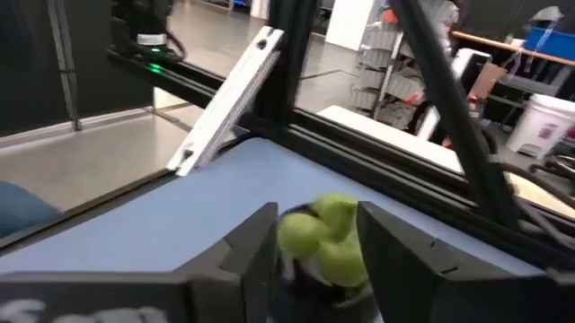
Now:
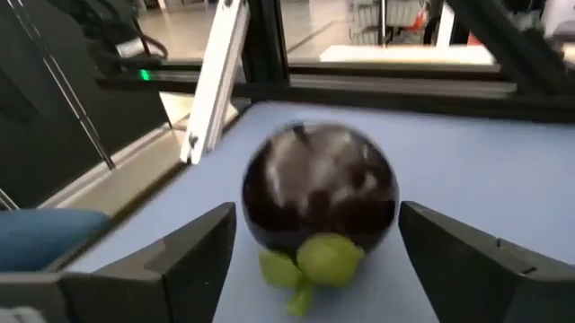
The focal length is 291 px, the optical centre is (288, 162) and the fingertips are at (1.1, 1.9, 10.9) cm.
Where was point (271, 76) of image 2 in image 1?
[276, 117]
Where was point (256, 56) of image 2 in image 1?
[270, 95]
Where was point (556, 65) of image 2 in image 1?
[506, 199]
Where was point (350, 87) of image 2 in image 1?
[341, 153]
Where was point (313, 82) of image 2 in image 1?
[310, 135]
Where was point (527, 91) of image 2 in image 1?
[482, 213]
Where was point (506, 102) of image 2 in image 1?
[464, 215]
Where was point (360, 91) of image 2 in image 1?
[349, 160]
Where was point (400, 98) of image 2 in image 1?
[379, 178]
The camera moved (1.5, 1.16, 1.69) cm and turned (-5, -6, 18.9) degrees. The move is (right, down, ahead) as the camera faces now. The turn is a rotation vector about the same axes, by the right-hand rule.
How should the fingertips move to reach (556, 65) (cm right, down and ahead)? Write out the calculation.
In image 1: (506, 199)
Lens distortion: small
Without the rotation = (506, 199) rotated by (5, 6, -18.9) degrees = (554, 91)
Disparity in y = 91 − 65 = 26 px
Pixels from centre = 91 − 162 = -71 px
Depth = (focal length × move down − pixels from centre × move ahead) / disparity = (291 × 1.16 − (-71) × 1.69) / 26 = (337.56 − (-119.99)) / 26 = 457.55 / 26 = 17.6 cm
Right of the camera ≈ 16.4 cm
Down from the camera ≈ -6.0 cm
Offset = (right, down, depth) − fingertips = (16.4, -6.0, 17.6) − (1.1, 1.9, 10.9) = (15.3, -7.9, 6.7) cm
Between the fingers? no
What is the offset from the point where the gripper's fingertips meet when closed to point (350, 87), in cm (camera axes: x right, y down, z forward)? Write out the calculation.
In image 1: (341, 153)
Lens distortion: small
Without the rotation = (341, 153) rotated by (5, 6, -18.9) degrees = (363, 105)
Disparity in y = 105 − 87 = 18 px
Pixels from centre = 105 − 162 = -57 px
Depth = (focal length × move down − pixels from centre × move ahead) / disparity = (291 × 1.16 − (-57) × 1.69) / 18 = (337.56 − (-96.33)) / 18 = 433.89 / 18 = 24.1 cm
Right of the camera = (x − centre x) × depth / focal length = (350 − 288) × 24.1 / 291 = 5.1 cm
Down from the camera = (y − centre y) × depth / focal length = (87 − 162) × 24.1 / 291 = -6.2 cm
Offset = (right, down, depth) − fingertips = (5.1, -6.2, 24.1) − (1.1, 1.9, 10.9) = (4.0, -8.1, 13.2) cm
Between the fingers? no
